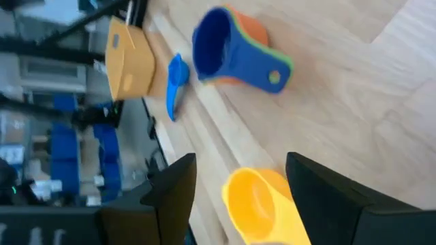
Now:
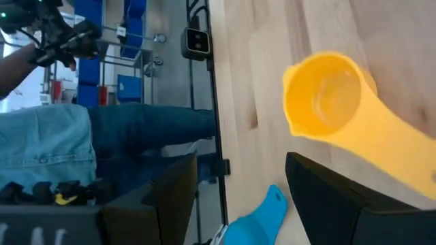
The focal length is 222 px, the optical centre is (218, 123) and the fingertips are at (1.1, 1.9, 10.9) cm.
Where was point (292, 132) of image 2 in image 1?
[246, 242]
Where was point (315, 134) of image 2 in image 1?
[261, 237]
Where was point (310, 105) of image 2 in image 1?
[253, 208]
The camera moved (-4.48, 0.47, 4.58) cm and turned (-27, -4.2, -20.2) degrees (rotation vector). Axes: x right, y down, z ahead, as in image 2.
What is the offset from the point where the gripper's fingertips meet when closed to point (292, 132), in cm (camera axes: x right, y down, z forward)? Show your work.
In image 1: (246, 242)
Lens distortion: small
With the camera's turn undone = (246, 242) rotated by (27, 4.2, 20.2) degrees = (237, 134)
Parallax in x = 237 - 292 = -55 px
Pixels from centre = 237 - 218 = 19 px
Depth = (focal length * move right - pixels from centre * move ahead) / parallax = (222 * (-4.48) - 19 * 4.58) / (-55) = (-994.56 - 87.02) / (-55) = -1081.58 / (-55) = 19.7 cm
Right of the camera = (x - centre x) * depth / focal length = (292 - 218) * 19.7 / 222 = 6.6 cm
Down from the camera = (y - centre y) * depth / focal length = (132 - 123) * 19.7 / 222 = 0.8 cm
Offset = (right, down, depth) - fingertips = (6.6, 0.8, 19.7) - (1.1, 1.9, 10.9) = (5.5, -1.1, 8.8) cm
Between the fingers? no
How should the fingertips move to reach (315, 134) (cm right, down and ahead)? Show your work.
In image 1: (261, 237)
Lens distortion: small
With the camera's turn undone = (261, 237) rotated by (27, 4.2, 20.2) degrees = (251, 135)
Parallax in x = 251 - 315 = -64 px
Pixels from centre = 251 - 218 = 33 px
Depth = (focal length * move right - pixels from centre * move ahead) / parallax = (222 * (-4.48) - 33 * 4.58) / (-64) = (-994.56 - 151.14) / (-64) = -1145.7 / (-64) = 17.9 cm
Right of the camera = (x - centre x) * depth / focal length = (315 - 218) * 17.9 / 222 = 7.8 cm
Down from the camera = (y - centre y) * depth / focal length = (134 - 123) * 17.9 / 222 = 0.9 cm
Offset = (right, down, depth) - fingertips = (7.8, 0.9, 17.9) - (1.1, 1.9, 10.9) = (6.7, -1.0, 7.0) cm
Between the fingers? no
